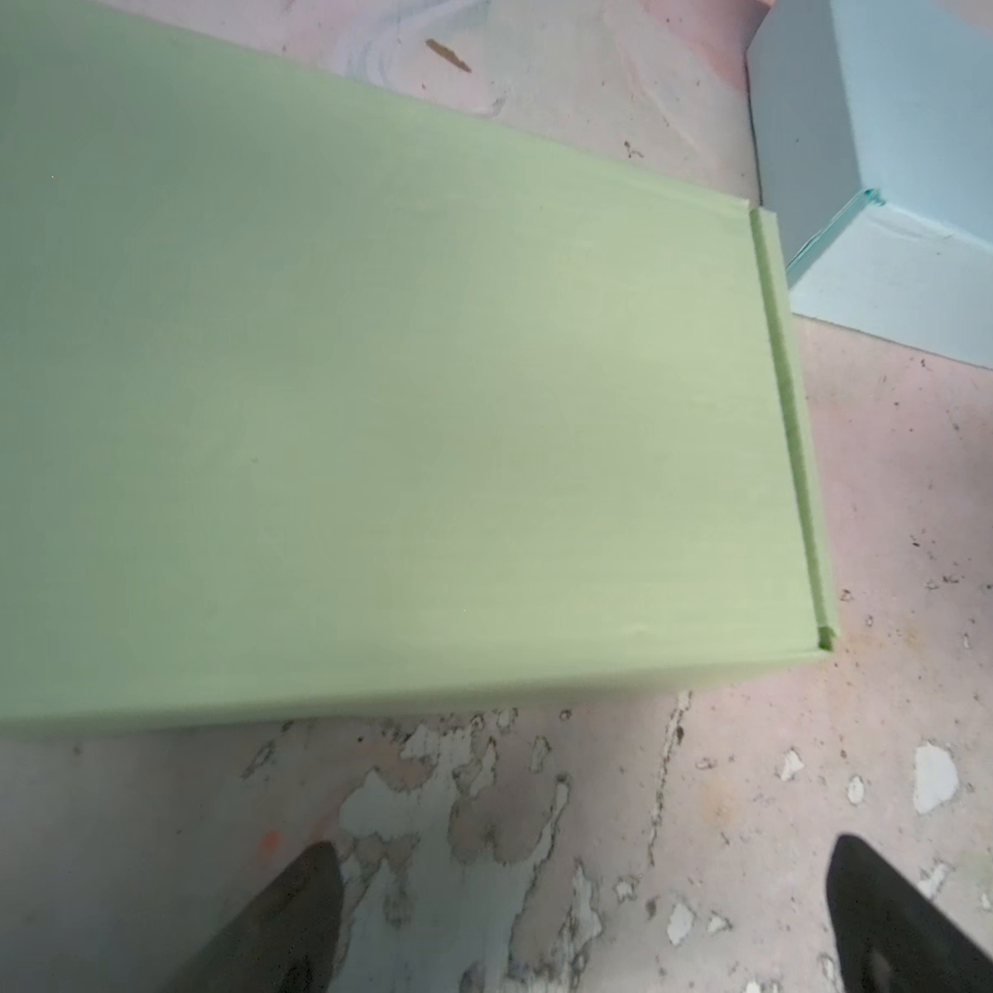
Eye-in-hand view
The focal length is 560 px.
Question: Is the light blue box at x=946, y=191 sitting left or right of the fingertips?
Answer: Right.

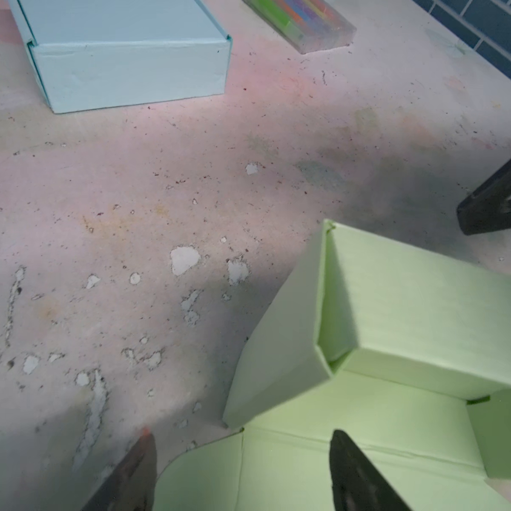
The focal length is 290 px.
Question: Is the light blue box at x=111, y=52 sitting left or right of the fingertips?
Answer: Left.

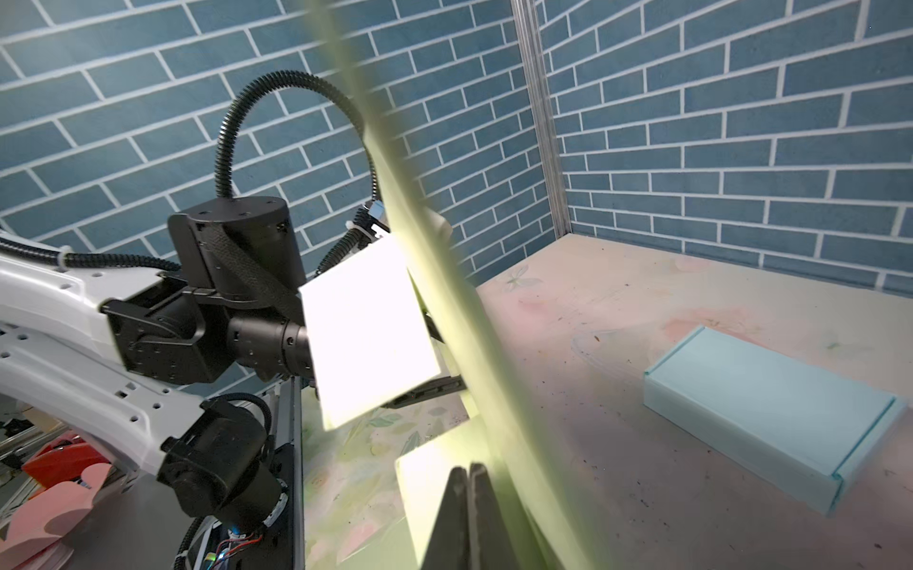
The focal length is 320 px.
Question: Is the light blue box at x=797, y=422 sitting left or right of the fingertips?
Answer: Right.

